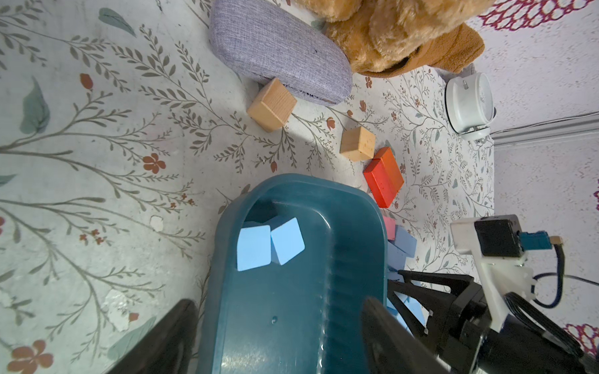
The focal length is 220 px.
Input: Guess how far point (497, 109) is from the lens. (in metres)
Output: 0.641
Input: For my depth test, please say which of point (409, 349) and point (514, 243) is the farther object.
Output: point (514, 243)
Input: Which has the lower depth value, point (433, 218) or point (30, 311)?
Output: point (30, 311)
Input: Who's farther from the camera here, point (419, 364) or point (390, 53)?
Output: point (390, 53)
